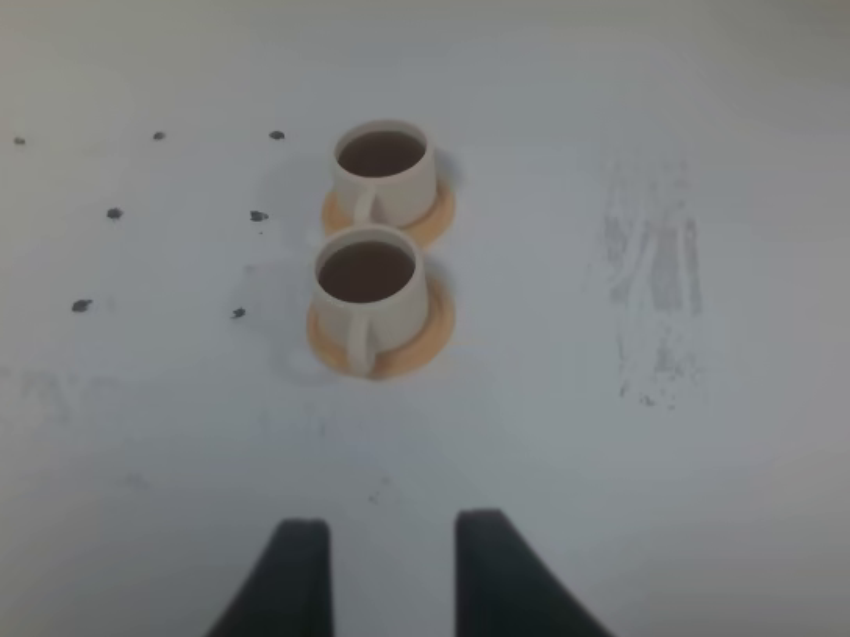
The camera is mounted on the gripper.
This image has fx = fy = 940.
**How far the fingers are from the coaster located at column 428, row 344?**
0.329 m in a straight line.

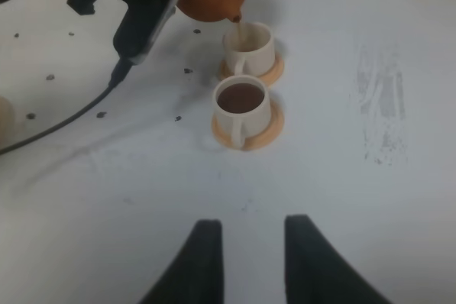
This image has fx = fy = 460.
**How far the fingers are from the coaster located at column 253, row 143?**
0.324 m in a straight line.

